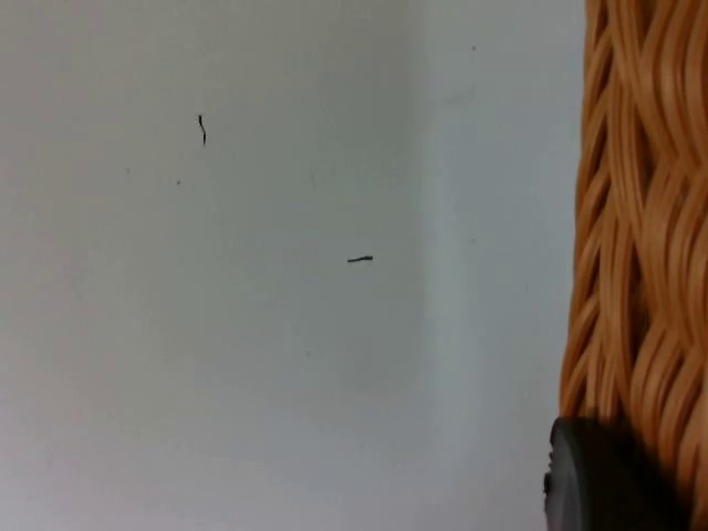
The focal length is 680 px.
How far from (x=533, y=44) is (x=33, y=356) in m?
0.298

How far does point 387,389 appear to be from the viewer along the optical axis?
372 millimetres

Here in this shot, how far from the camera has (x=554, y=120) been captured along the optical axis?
0.384m

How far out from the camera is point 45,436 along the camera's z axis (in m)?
0.314

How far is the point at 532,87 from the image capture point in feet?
1.234

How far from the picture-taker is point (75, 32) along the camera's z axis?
0.965 feet

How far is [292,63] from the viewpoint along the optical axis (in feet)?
1.075

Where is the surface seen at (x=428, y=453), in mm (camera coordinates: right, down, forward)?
(40, 100, 386)

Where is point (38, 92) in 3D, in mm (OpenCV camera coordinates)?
(-137, -79, 292)

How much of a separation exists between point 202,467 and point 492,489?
17.3 cm

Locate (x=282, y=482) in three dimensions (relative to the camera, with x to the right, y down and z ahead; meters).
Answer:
(-0.040, 0.108, 0.358)

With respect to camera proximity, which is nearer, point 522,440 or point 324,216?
point 324,216

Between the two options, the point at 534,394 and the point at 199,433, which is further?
the point at 534,394

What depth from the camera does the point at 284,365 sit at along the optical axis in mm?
349

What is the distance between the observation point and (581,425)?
0.442 feet

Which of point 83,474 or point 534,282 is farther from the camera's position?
point 534,282

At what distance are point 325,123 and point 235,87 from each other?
0.047 m

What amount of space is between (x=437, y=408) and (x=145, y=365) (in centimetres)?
16.1

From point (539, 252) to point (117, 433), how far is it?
0.246 metres

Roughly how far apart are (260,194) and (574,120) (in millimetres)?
186

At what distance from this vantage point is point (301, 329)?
0.349m
